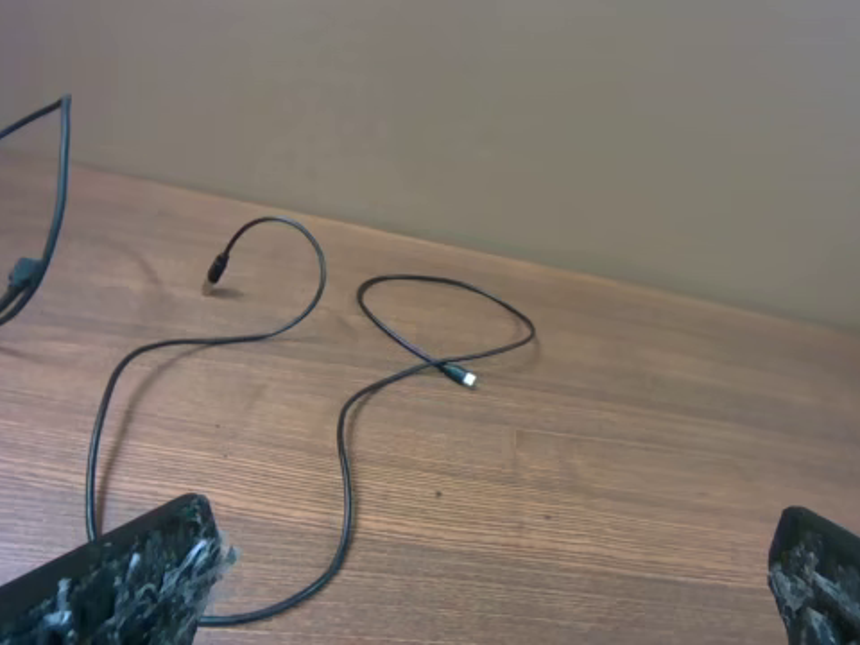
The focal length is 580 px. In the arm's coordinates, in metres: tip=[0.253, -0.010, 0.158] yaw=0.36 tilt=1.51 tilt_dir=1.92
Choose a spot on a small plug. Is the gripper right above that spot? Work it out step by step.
Small plug: pixel (459, 375)
Going straight down, the gripper lands: below the picture
Gap right in the picture ≈ 0.009 m
Gap up in the picture ≈ 0.282 m
Picture right, in the arm's axes = (cos(yaw), sin(yaw)) = (cos(0.36), sin(0.36)) = (0.936, 0.352)
Picture up, in the arm's axes = (-sin(yaw), cos(yaw)) = (-0.352, 0.936)
Move = gap right × picture right + gap up × picture up = 0.009 × (0.936, 0.352) + 0.282 × (-0.352, 0.936) = (-0.091, 0.267) m
New position = tip + move = (0.253, -0.010) + (-0.091, 0.267) = (0.162, 0.257) m
Distance to move = √((-0.091)² + 0.267²) = 0.282 m
Lined up (within 0.02 m)? 0.282 ≥ 0.02, so no
